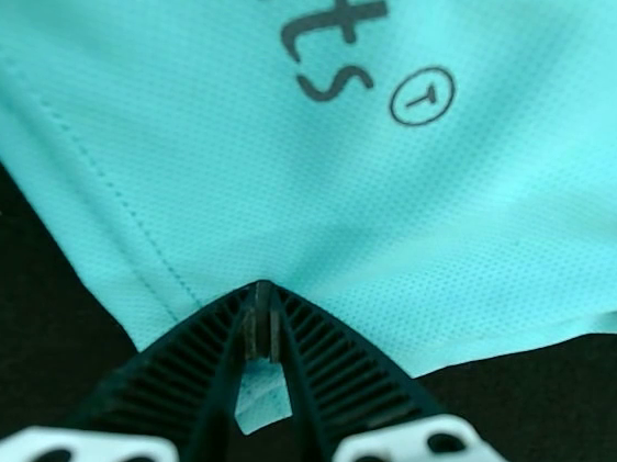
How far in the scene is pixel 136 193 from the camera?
0.112 meters

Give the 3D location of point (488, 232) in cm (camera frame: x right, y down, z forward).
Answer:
(4.5, 0.0, 12.2)

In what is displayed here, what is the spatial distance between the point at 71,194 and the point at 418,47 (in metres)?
0.081

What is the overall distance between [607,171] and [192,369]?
0.104m

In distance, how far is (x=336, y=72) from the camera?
0.341ft

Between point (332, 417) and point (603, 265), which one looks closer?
point (332, 417)

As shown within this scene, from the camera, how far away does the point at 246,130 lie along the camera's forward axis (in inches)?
4.26

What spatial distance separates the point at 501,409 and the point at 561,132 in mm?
90

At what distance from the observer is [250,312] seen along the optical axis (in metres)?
0.115

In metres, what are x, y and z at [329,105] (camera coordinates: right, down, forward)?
(0.005, -0.027, 0.107)

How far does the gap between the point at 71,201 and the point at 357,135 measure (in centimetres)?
6.5

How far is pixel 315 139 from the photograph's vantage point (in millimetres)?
110

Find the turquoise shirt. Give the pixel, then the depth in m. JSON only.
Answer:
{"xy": [333, 176], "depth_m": 0.113}

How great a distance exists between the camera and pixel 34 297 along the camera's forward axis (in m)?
0.122

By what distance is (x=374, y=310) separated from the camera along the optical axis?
129 mm

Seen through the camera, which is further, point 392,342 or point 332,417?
point 392,342

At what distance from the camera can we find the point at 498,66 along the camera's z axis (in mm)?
105
